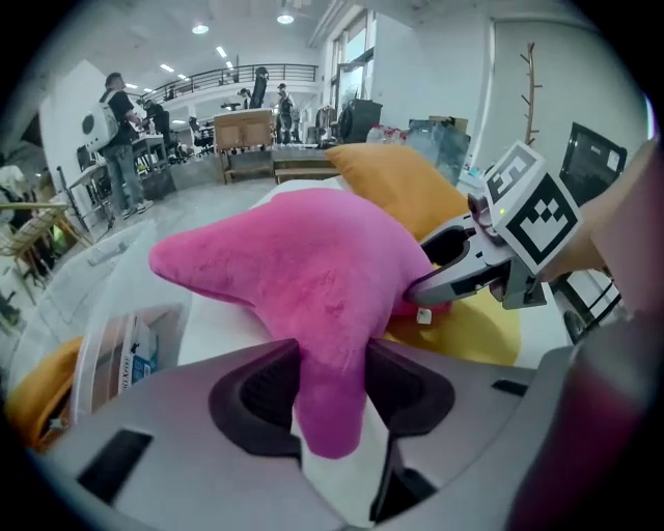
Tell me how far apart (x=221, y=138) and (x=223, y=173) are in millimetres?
404

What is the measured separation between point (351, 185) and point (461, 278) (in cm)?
43.0

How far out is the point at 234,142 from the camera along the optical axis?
4.208 feet

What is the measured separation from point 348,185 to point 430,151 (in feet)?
4.848

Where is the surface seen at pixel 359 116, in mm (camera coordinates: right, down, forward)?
(469, -2273, 1963)

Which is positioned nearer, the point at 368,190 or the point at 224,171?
the point at 368,190

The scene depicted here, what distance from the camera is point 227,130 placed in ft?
3.836

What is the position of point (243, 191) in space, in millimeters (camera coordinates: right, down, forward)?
(-826, -653, 1324)

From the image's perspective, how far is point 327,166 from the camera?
1787mm

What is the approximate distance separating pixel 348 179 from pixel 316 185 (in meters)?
0.101

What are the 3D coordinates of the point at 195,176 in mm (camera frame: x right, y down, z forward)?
(-1811, -1120, 1589)

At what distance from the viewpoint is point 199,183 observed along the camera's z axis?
165.3cm

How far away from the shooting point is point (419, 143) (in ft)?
4.357

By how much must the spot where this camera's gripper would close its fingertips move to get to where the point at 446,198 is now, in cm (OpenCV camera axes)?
(30.6, -21.8, 24.2)

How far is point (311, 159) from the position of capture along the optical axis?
1.731 meters

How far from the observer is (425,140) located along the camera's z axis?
1242 millimetres

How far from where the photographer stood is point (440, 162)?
123.5 cm

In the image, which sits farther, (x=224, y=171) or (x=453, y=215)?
(x=224, y=171)

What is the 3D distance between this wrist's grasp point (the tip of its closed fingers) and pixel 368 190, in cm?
38.5

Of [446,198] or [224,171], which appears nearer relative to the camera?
[446,198]

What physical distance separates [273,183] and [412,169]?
4.992ft

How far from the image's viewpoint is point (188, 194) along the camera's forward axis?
4.519 feet

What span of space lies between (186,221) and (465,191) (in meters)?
2.707

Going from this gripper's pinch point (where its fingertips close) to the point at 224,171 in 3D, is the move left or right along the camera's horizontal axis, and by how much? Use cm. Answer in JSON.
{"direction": "left", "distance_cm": 122.3}
